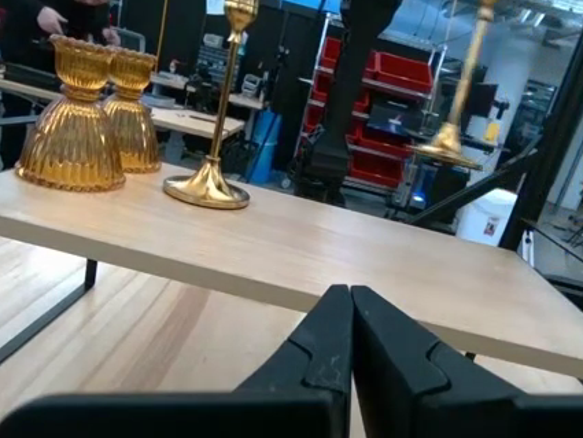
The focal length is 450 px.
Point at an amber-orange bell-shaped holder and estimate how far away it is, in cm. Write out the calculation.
Position in the image: (70, 157)
Edges: (65, 190), (104, 47)
Size in pixels = √((104 - 65)² + (190 - 47)²) = 148 px
Real size ≈ 9.7 cm
Distance = focal length × real size / size in pixels = 450 × 9.7 / 148 = 29.5 cm
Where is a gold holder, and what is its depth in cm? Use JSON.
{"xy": [132, 67], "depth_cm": 34.6}
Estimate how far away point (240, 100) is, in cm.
414.8
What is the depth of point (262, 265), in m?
0.25
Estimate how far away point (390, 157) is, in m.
4.38
